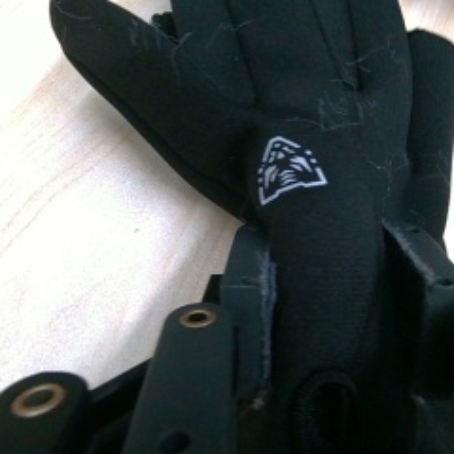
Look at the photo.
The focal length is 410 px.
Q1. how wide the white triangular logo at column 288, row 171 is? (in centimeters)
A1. roughly 1.3 cm

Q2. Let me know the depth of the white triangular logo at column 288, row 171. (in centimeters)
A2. Somewhere near 8.8 cm.

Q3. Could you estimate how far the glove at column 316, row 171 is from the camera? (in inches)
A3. The depth is 3.4 in.

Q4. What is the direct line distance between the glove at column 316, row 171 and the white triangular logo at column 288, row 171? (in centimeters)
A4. approx 0.6 cm

